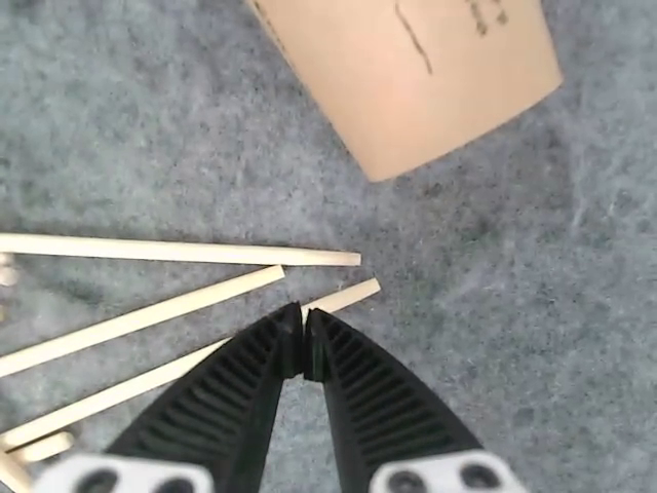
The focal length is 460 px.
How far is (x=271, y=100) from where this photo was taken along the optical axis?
144 mm

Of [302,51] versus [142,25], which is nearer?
[302,51]

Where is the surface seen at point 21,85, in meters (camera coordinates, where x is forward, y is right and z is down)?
(0.141, -0.097, -0.049)

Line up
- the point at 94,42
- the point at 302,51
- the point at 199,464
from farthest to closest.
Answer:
the point at 94,42
the point at 302,51
the point at 199,464

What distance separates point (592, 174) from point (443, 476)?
114 mm

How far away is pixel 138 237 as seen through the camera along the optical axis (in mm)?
145

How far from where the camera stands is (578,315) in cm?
15.0

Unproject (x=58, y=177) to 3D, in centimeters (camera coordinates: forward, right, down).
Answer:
(14.3, -8.6, -2.1)

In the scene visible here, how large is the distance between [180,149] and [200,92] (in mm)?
18

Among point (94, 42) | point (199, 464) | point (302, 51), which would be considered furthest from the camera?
point (94, 42)

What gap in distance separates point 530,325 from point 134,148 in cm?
13.7

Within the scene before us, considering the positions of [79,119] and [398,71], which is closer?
[398,71]

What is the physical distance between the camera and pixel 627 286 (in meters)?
0.150

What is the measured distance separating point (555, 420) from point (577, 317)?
0.034 meters

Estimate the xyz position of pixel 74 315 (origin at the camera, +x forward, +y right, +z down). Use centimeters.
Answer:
(14.5, -8.2, 2.1)

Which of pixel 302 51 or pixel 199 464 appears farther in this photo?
pixel 302 51

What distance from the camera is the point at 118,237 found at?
0.475ft

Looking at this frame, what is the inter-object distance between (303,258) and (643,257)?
109 mm

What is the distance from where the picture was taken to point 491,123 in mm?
96

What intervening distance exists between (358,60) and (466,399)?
0.110m

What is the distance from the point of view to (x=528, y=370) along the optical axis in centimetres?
15.1

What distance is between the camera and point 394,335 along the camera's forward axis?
149mm

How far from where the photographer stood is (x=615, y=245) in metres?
0.149
